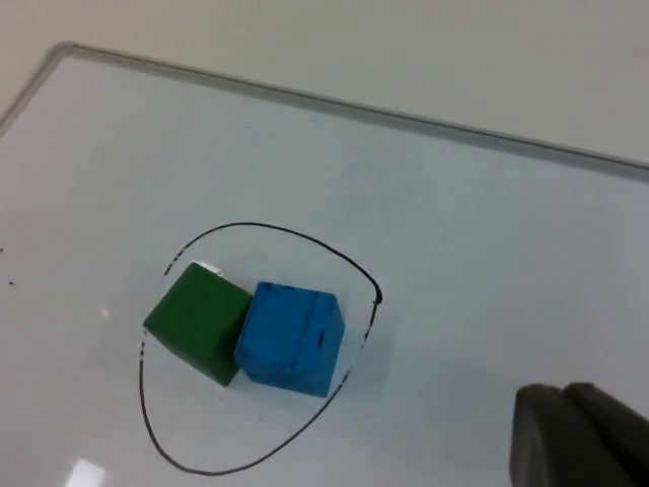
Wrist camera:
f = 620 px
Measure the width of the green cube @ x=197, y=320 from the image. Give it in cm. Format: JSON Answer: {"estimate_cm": 5.3}
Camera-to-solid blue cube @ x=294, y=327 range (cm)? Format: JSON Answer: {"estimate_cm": 35.1}
